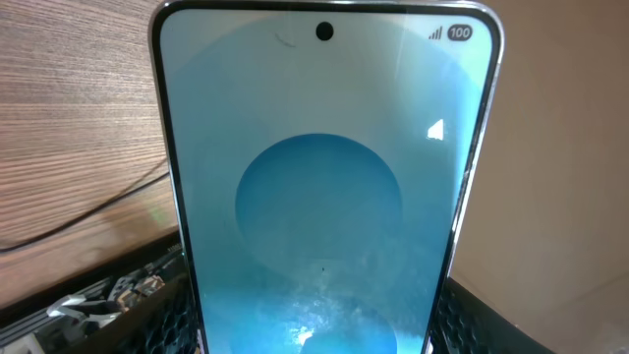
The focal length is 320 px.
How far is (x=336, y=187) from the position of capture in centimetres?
7.6

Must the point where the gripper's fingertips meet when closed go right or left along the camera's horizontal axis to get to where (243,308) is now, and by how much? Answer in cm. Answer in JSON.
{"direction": "left", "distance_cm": 1.9}

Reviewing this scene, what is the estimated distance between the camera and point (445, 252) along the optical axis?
3.25 inches

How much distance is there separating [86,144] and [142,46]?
0.086 metres

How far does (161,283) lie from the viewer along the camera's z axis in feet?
1.531

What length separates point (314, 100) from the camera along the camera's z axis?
0.068 metres

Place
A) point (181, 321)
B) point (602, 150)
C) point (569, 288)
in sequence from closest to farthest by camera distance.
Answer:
point (181, 321) → point (602, 150) → point (569, 288)

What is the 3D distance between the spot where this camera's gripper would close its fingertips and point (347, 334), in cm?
1.7

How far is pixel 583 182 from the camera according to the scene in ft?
2.181

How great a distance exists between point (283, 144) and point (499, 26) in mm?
50

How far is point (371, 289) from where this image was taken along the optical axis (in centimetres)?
8.8

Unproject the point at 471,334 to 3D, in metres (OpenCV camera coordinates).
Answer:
(0.037, 0.037, 0.075)

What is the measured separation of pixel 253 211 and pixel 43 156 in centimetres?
21.2

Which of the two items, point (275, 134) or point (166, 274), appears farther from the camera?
point (166, 274)

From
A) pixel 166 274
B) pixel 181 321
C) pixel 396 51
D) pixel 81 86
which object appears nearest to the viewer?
pixel 396 51

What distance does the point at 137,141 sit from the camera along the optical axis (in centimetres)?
26.5

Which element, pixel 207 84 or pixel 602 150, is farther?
pixel 602 150

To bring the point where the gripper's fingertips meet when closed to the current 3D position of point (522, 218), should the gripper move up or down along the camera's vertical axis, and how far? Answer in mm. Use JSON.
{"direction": "down", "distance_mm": 62}

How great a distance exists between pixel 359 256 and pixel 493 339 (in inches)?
1.34

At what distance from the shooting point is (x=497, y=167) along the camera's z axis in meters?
0.730

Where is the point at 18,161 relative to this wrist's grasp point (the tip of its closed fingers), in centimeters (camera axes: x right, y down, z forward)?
(-18.6, -4.4, 10.4)

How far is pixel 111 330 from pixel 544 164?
82.9 centimetres

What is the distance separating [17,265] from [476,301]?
367 mm

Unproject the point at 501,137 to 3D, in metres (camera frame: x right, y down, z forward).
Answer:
(0.418, -0.091, 0.710)

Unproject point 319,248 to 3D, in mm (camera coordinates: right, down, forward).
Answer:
(1, 18, 83)

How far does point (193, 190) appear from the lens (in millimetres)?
75

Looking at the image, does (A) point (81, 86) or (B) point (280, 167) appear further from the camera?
(A) point (81, 86)
